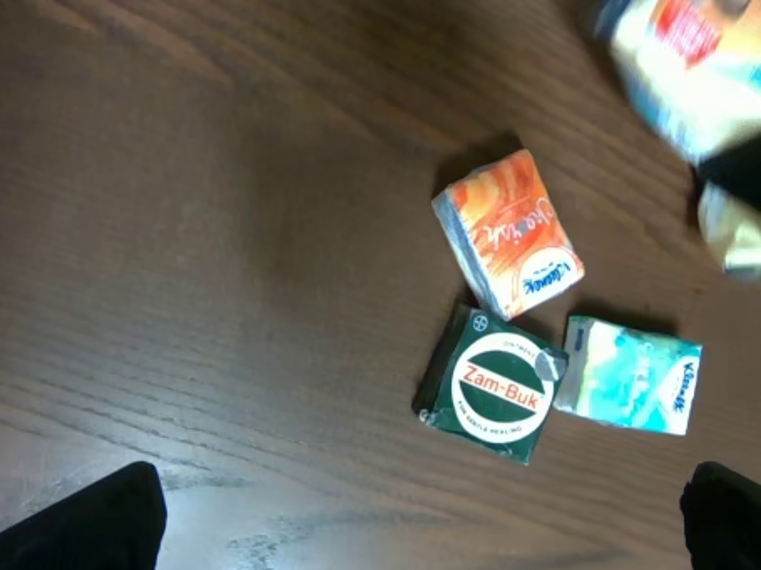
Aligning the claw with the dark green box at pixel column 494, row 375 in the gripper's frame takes 1.5 in right and 3.2 in down.
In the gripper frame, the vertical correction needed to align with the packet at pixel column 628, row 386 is 3.7 in down.
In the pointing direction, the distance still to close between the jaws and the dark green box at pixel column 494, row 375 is 6.2 in.
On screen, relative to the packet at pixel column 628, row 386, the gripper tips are lower.
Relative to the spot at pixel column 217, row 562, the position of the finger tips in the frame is higher.
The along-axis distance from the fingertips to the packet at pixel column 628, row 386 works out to 6.6 in.
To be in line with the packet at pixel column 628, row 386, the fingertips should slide 4.4 in right.
